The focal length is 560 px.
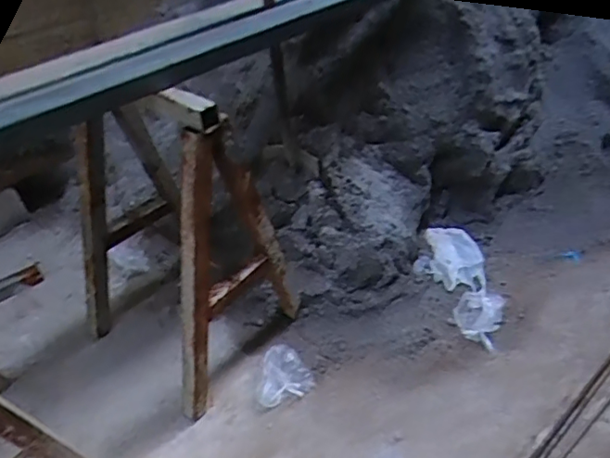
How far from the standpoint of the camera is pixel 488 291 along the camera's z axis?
5.954 feet

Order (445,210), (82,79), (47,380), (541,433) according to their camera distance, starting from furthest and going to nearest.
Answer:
(445,210), (47,380), (541,433), (82,79)

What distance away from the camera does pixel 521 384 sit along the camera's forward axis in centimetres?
160.8

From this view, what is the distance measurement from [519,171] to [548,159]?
128 millimetres

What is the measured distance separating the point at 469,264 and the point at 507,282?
0.140m

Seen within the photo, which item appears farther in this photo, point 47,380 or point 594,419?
point 47,380

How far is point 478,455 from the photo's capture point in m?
1.447

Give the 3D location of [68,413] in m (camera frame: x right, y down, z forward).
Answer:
(-0.664, 0.519, 1.562)

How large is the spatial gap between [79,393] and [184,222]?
71.7cm

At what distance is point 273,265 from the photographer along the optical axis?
61.80 inches

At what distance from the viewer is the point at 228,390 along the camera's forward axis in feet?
5.268

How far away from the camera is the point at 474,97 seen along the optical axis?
5.963 ft

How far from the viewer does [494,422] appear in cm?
152.6

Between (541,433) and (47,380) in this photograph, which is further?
(47,380)

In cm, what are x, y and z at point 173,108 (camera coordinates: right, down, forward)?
(-28.0, -25.8, 118.9)

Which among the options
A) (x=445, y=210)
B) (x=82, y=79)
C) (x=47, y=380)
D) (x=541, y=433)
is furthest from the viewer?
(x=445, y=210)

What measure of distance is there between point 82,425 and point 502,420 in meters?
1.154

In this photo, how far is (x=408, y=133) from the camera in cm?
190.1

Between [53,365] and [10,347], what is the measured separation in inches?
5.81

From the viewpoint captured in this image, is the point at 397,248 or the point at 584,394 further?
the point at 397,248

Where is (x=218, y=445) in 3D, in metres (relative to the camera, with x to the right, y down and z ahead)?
(-0.231, 0.577, 1.485)

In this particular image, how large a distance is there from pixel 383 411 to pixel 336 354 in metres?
0.220

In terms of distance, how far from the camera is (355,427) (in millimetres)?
1511
